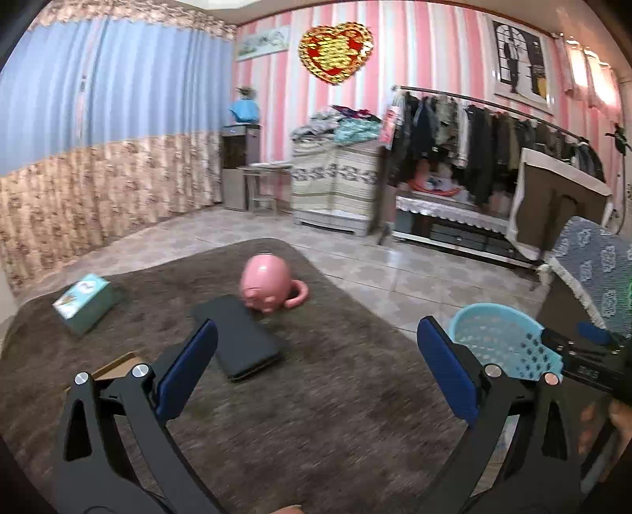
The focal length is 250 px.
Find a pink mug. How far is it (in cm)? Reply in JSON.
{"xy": [269, 284], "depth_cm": 34.6}
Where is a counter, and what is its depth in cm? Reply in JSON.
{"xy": [335, 415], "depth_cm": 21.0}
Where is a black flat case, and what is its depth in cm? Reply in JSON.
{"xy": [236, 335], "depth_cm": 29.1}
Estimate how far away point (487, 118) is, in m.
1.309
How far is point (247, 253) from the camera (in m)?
0.509
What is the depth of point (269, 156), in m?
2.701
